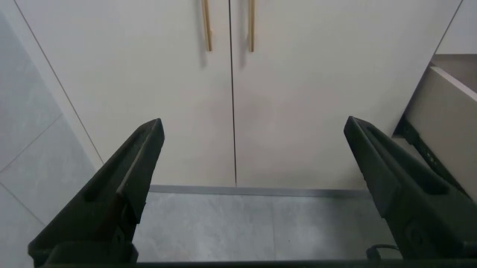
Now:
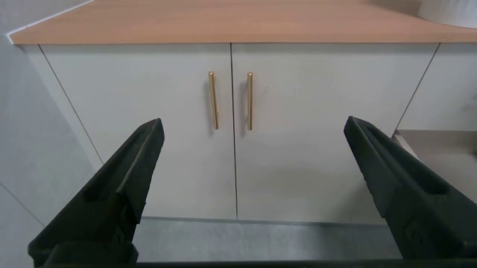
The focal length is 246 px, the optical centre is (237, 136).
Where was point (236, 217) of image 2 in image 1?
[235, 185]
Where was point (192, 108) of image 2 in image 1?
[179, 22]
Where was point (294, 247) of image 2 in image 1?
[302, 220]
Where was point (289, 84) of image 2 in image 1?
out of view
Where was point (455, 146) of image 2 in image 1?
out of view
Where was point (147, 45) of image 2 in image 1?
out of view
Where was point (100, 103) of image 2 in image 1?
[64, 17]
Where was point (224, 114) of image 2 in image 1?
[219, 31]
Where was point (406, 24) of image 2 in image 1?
out of view
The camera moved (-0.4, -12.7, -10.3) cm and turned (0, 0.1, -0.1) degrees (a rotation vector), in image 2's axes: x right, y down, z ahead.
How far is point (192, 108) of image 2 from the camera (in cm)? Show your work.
Same point in image 1: (179, 22)
Lens distortion: small
Without the rotation = (179, 22) rotated by (0, -0.1, 0.1) degrees = (179, 22)
Shift in y = 22 − 108 = -86 px
Pixels from centre = 22 − 136 = -114 px
Depth = (focal length × move down − pixels from centre × move ahead) / shift = (246 × (-12.7) − (-114) × (-10.3)) / (-86) = (-3124.2 − 1174.2) / (-86) = -4298.4 / (-86) = 50.0 cm
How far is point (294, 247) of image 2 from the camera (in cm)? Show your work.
Same point in image 1: (302, 220)
Lens distortion: small
Without the rotation = (302, 220) rotated by (0, -0.1, 0.1) degrees = (301, 220)
Shift in y = 220 − 247 = -27 px
Pixels from centre = 220 − 136 = 84 px
Depth = (focal length × move down − pixels from centre × move ahead) / shift = (246 × (-12.7) − 84 × (-10.3)) / (-27) = (-3124.2 − (-865.2)) / (-27) = -2259 / (-27) = 83.7 cm
